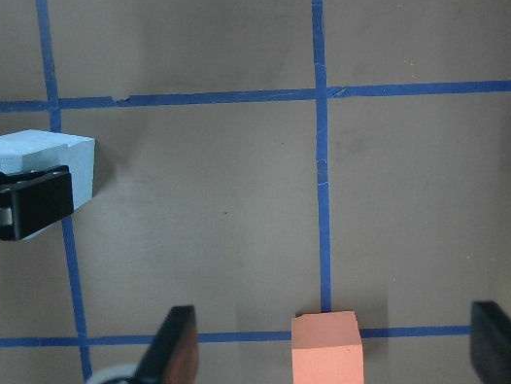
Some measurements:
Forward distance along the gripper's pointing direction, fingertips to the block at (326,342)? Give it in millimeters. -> 217 mm.
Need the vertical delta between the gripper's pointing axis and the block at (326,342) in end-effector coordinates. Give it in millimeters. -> Down by 133 mm.
